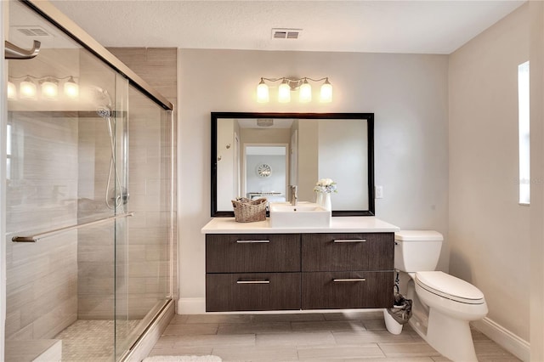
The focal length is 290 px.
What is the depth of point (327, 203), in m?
2.344
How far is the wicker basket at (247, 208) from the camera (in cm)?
222.7
